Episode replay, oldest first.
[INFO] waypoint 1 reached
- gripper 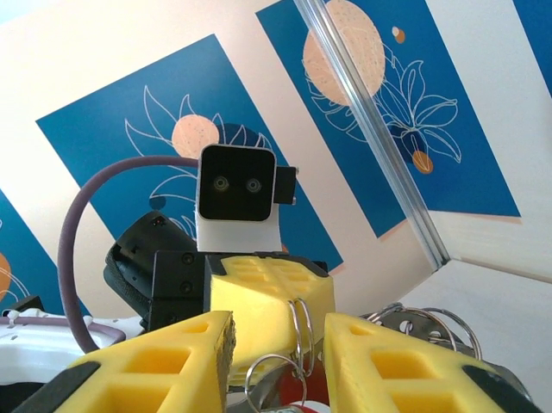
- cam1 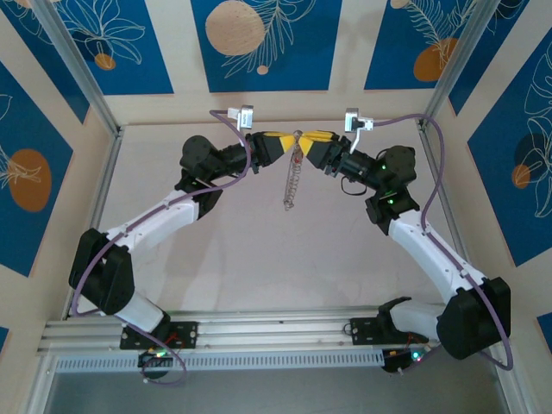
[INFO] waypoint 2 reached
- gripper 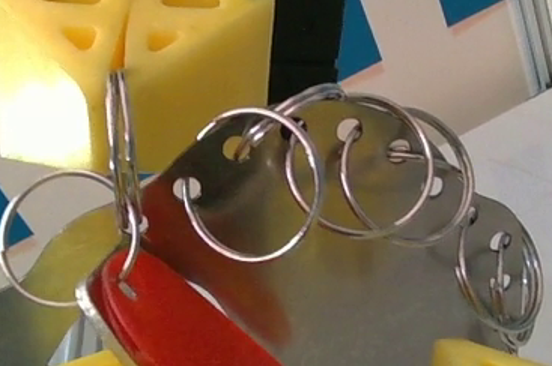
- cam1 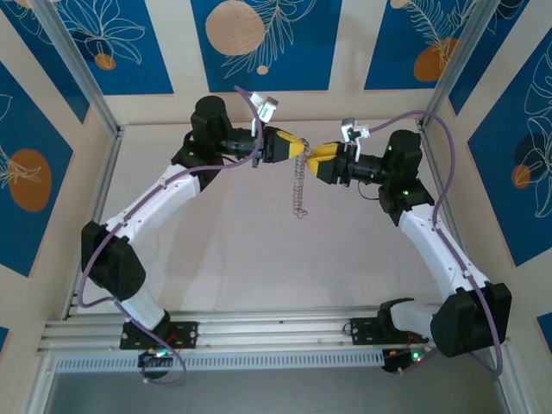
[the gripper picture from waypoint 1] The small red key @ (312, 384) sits sixty millimetres from the gripper's fingertips.
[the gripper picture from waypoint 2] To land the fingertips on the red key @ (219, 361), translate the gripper twelve millimetres to the left, twelve millimetres up and eleven millimetres back.
